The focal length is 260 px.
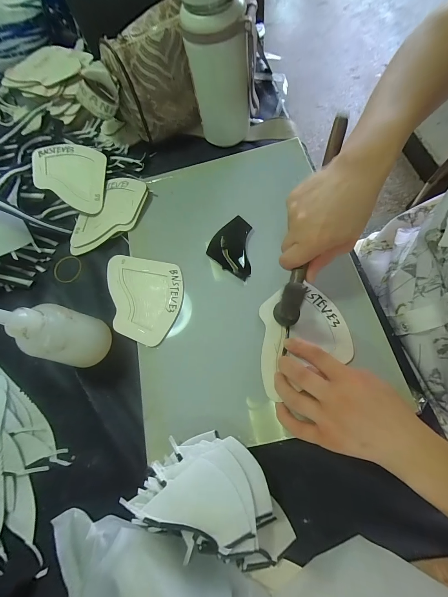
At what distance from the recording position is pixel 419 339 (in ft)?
0.957

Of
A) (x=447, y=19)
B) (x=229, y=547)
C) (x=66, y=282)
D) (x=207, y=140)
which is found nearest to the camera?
(x=229, y=547)

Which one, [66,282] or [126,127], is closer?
[66,282]

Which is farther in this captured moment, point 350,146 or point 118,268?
point 118,268

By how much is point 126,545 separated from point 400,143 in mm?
451

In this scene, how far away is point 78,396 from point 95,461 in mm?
81

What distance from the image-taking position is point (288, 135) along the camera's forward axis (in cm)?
42.8

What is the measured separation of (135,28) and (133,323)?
41.4 centimetres

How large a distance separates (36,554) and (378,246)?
579 millimetres

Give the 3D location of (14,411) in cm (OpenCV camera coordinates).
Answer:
(-26.4, 14.2, 32.7)

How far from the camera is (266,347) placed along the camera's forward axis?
302 mm

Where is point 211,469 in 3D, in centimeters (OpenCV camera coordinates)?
(-1.2, 16.0, 24.3)

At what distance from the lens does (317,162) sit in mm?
1336

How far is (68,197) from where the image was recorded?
408mm

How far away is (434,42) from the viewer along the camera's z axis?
247mm

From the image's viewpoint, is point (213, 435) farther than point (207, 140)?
No

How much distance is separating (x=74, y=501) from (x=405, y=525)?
1.123ft

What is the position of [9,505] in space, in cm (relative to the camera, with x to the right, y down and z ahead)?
(-24.0, 23.2, 29.1)

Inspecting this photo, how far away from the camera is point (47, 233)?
41.7 centimetres

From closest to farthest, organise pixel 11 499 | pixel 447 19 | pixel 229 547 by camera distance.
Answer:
pixel 229 547, pixel 447 19, pixel 11 499

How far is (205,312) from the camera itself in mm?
335

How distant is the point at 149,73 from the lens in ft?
1.206

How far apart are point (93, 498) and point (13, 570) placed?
4.06 inches
